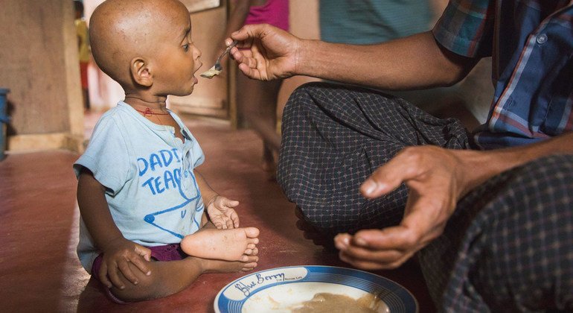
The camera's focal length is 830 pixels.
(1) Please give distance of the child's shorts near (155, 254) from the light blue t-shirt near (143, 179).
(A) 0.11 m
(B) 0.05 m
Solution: A
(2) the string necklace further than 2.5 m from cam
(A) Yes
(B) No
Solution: B
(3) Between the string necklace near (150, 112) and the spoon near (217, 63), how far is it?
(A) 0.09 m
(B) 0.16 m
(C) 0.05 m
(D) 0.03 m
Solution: B
